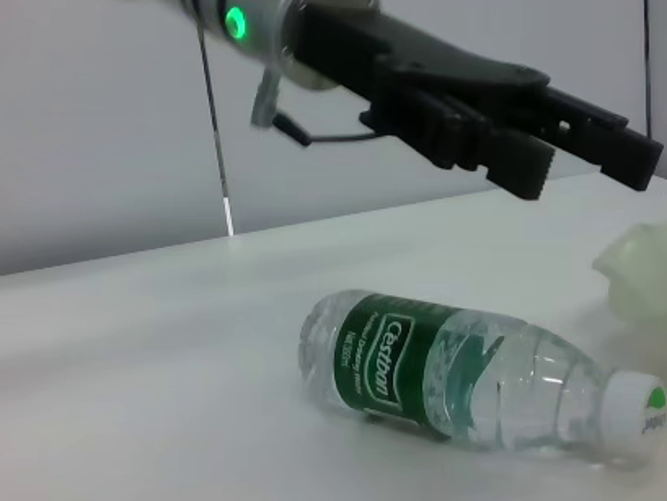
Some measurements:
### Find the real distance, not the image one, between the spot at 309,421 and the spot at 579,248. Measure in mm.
roughly 302 mm

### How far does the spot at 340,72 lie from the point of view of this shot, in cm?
roughly 40.6 cm

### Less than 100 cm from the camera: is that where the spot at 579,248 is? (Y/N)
Y

